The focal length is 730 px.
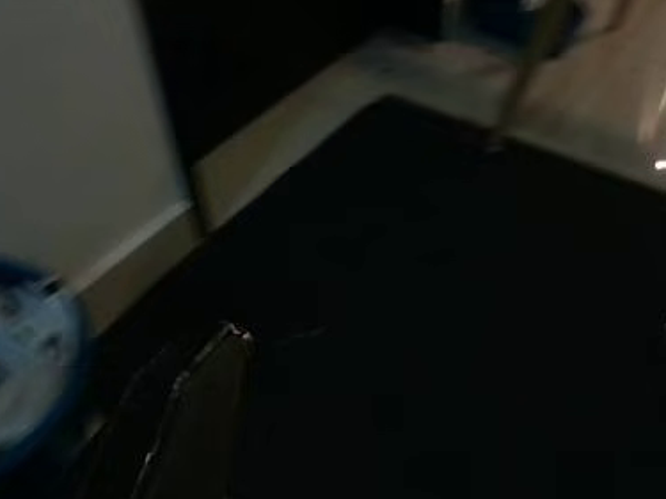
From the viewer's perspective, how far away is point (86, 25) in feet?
2.96

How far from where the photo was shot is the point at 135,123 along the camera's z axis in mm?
1029

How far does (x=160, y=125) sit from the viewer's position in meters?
1.07

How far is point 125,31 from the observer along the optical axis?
94.9 cm

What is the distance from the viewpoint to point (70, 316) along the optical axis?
772 millimetres

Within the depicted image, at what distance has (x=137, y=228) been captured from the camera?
3.695 ft

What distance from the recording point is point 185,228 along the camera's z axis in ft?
3.92

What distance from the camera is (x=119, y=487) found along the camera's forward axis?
0.249 feet
